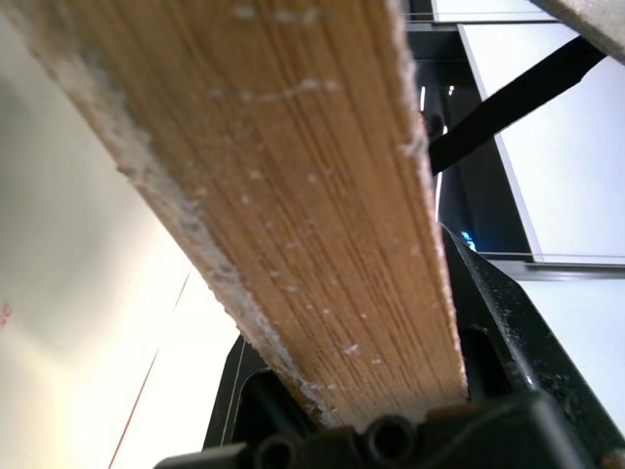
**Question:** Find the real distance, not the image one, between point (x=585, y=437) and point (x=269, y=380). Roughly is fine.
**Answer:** roughly 2 inches

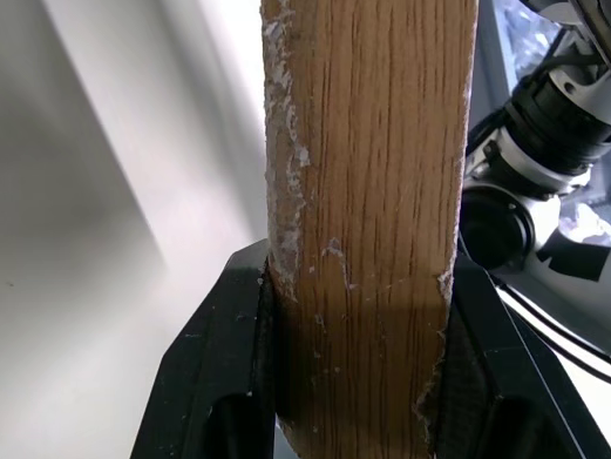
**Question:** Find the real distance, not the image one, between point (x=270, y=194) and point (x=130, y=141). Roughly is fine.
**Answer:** roughly 5 inches

